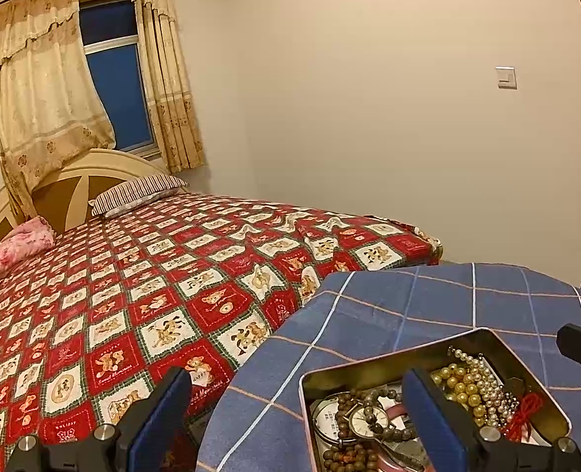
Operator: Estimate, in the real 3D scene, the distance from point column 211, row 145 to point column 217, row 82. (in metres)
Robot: Best guess: 0.542 m.
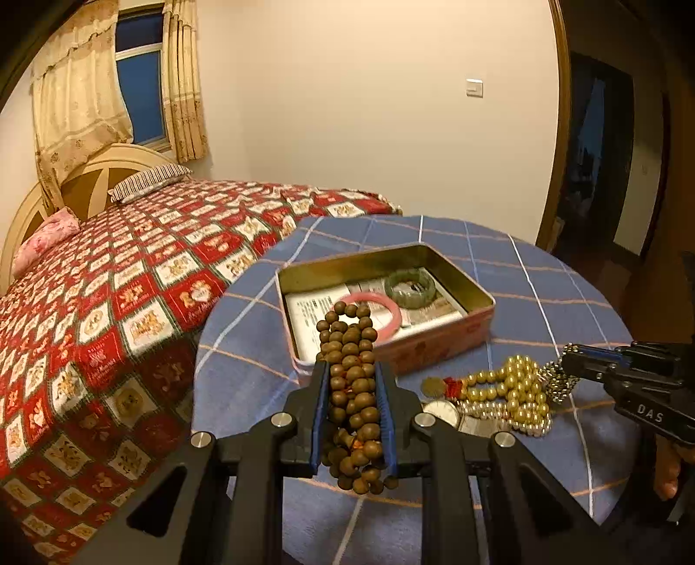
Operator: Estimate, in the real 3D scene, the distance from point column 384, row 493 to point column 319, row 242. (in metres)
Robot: Best guess: 0.362 m.
